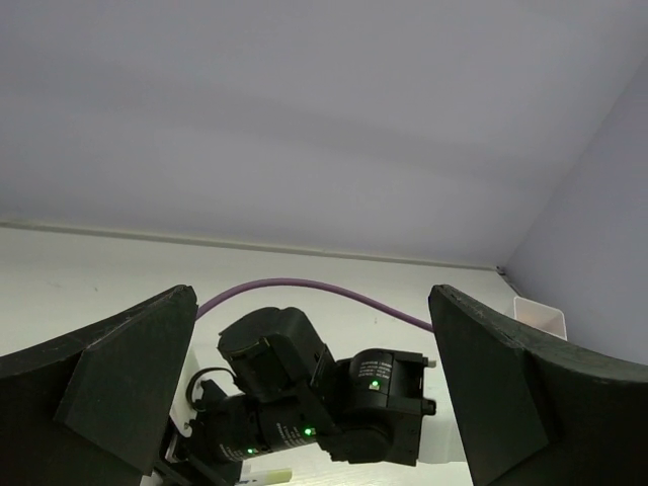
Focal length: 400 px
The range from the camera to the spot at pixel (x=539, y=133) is 87.2 cm.
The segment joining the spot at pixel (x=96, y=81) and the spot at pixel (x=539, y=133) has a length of 86.9 cm.
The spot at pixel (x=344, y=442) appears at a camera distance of 29.4 cm.
